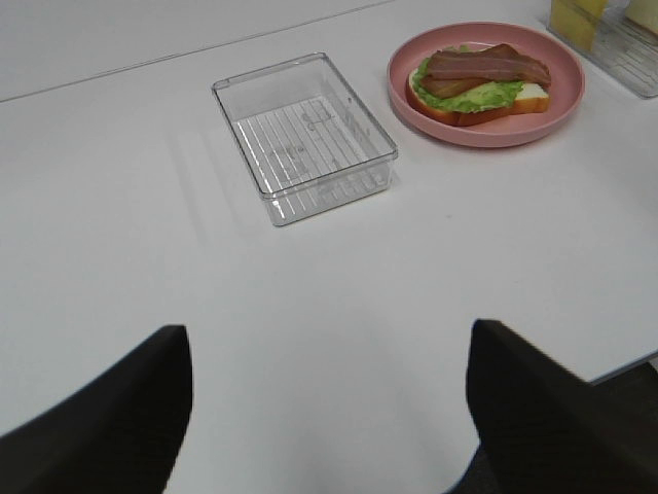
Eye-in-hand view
Give the 3D distance separating the tray @ column 304, row 139 and the plate @ column 484, row 139.
1) 355 mm
2) 187 mm
2)
camera to the spot at column 217, row 339 distance pls
1) 71 mm
2) 401 mm
3) 127 mm
4) 226 mm
2)
Give the depth of the plate @ column 484, row 139 relative to the camera.
1) 742 mm
2) 504 mm
2)
Find the real distance, not the image one, between the spot at column 228, row 225 and the spot at column 422, row 394.
1) 327 mm
2) 163 mm
3) 231 mm
4) 115 mm
3)
Tell me how far into the scene the spot at column 135, row 21 sits, measured from the camera.
1) 743 mm
2) 1337 mm
3) 413 mm
4) 230 mm
1)
Which is farther out, the tray @ column 304, row 139 or the spot at column 586, row 386?
1) the spot at column 586, row 386
2) the tray @ column 304, row 139
2)
